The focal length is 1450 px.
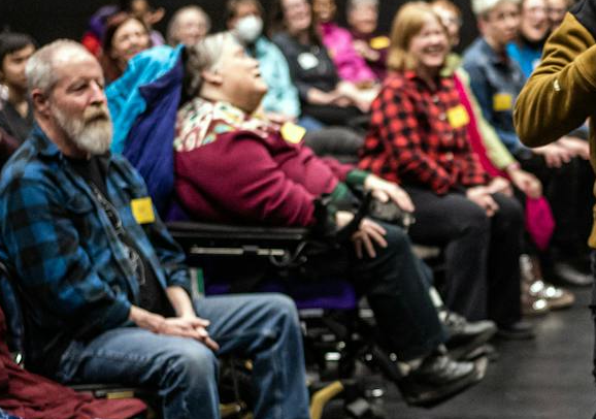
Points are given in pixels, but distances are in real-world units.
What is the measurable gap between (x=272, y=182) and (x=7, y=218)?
92 cm

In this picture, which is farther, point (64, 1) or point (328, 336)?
point (64, 1)

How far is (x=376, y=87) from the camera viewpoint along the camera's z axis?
362 inches

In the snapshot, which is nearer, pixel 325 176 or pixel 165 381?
pixel 165 381

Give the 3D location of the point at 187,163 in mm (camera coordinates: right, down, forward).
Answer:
(-311, -128, 4187)

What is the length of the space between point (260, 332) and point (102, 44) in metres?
3.50

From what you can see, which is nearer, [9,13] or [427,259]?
[427,259]

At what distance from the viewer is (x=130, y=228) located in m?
3.76

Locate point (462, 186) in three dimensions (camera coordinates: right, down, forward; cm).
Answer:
(60, -9, 528)

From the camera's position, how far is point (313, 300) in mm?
4218

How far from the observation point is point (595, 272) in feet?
9.20

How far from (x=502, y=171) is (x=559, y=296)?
59 centimetres

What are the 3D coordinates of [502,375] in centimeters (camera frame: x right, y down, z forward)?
(71, 57, 497)

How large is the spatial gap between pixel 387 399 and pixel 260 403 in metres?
1.10

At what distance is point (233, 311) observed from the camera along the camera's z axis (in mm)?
3843

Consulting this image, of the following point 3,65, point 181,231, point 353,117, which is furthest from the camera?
point 353,117

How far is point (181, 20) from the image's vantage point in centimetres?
856

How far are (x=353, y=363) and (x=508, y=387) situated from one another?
753 millimetres

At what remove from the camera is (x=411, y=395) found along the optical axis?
14.0ft

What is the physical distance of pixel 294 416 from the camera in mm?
3838

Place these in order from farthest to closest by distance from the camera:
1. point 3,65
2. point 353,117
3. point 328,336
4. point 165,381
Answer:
point 353,117 → point 3,65 → point 328,336 → point 165,381

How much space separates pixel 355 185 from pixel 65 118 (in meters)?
1.27

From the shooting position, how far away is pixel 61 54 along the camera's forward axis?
12.0 feet
